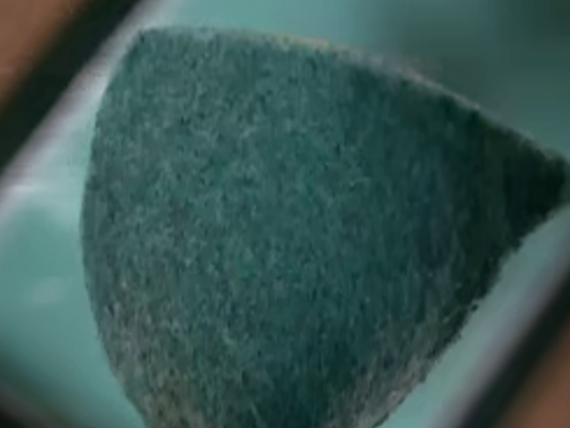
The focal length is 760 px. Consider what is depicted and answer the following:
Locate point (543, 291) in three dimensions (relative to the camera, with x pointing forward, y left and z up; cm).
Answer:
(26.7, -9.1, -2.8)

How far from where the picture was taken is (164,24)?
279 mm

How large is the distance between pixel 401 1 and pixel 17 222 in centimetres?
16.0

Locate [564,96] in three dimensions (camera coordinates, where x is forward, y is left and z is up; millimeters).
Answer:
(278, -101, 42)

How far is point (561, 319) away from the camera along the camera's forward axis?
0.267 metres

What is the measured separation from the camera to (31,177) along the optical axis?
26.8cm

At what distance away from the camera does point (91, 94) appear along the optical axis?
0.899 ft

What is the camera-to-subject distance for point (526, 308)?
0.266 metres

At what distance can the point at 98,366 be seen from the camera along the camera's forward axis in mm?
259

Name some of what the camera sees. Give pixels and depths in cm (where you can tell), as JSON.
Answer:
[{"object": "dark teal sponge", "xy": [291, 250]}, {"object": "rectangular teal tray", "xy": [533, 19], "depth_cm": 28.2}]

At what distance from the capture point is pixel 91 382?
258mm

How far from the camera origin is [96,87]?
0.899 feet
